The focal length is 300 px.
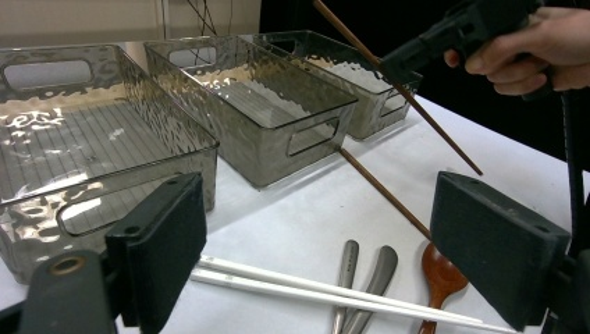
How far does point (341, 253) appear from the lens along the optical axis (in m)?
0.278

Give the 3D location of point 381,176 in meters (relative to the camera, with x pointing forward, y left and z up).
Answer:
(0.384, -0.111, -0.011)

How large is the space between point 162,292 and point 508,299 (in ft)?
0.268

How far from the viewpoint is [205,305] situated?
219 millimetres

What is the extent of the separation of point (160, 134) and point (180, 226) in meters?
0.305

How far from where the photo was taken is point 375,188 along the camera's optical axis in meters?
0.363

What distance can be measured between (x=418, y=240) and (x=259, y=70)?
0.347 meters

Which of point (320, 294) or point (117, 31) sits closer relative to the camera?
point (320, 294)

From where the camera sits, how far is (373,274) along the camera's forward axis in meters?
0.264

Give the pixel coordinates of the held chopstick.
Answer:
(437, 128)

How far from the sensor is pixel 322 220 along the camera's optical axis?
0.306 meters

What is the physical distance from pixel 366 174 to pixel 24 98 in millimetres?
418

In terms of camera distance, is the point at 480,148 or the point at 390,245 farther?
the point at 480,148

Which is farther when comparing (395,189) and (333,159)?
(333,159)

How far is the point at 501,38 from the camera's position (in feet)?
0.810

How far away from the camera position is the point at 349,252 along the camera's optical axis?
0.909 ft

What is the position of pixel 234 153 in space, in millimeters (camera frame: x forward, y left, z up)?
(330, 66, 15)

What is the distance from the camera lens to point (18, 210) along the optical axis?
173 millimetres
